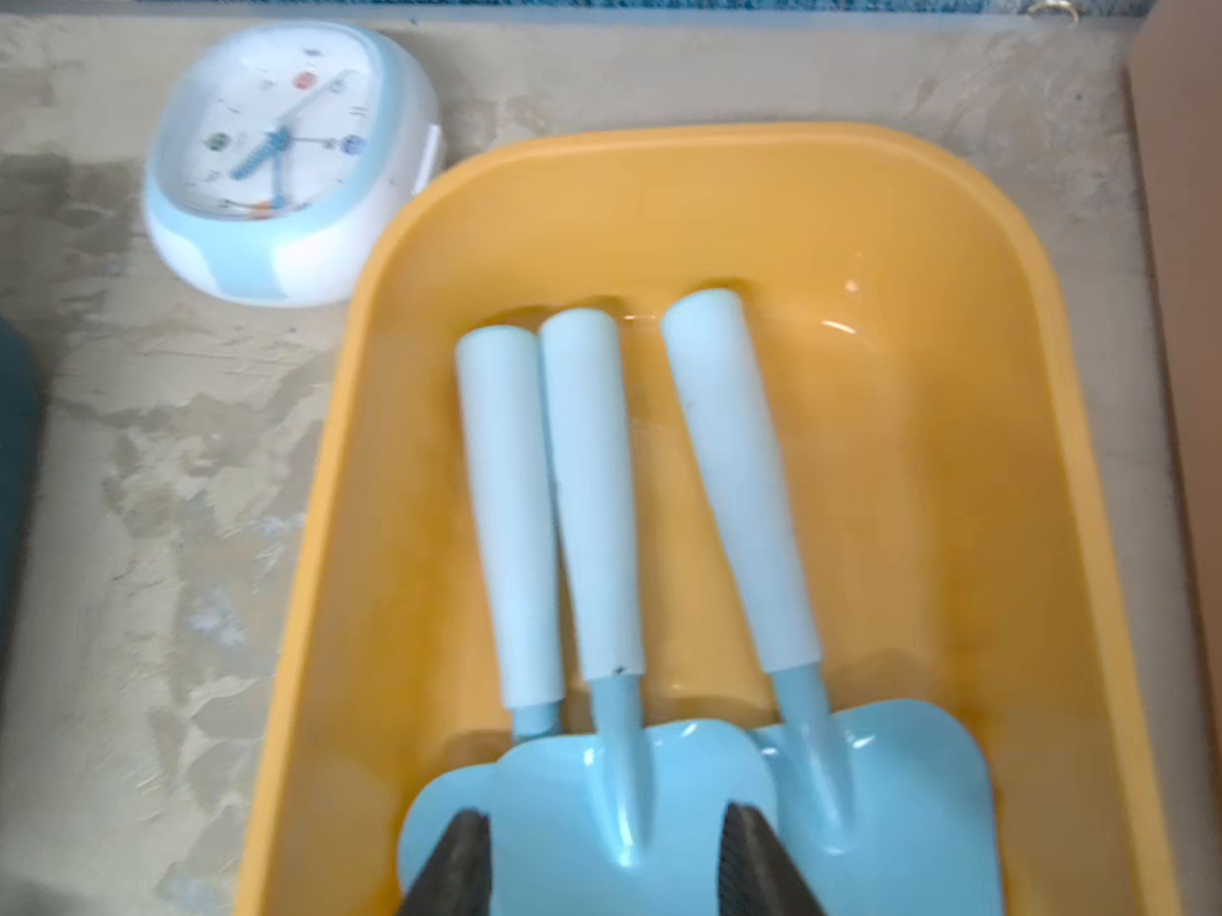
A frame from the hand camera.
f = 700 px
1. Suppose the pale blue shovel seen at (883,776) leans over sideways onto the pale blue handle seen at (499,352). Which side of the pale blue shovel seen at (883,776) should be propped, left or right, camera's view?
left
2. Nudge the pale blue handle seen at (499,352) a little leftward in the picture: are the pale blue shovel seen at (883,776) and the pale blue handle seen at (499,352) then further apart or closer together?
further apart
